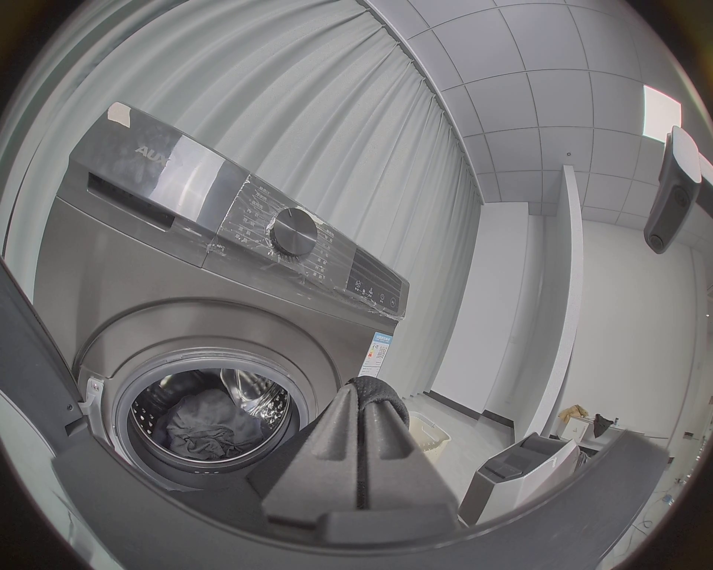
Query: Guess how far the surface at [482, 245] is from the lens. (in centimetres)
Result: 237.0
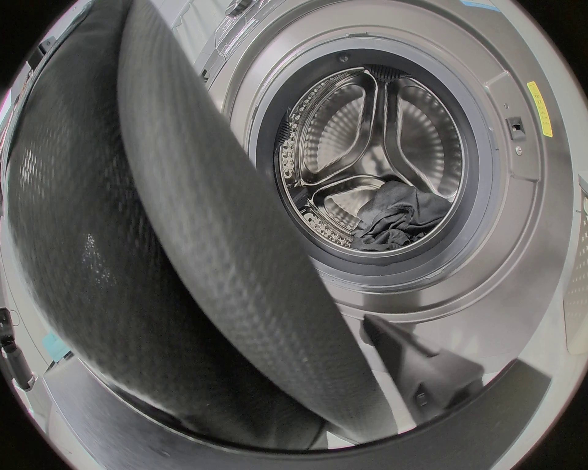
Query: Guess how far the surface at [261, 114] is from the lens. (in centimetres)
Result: 18.7
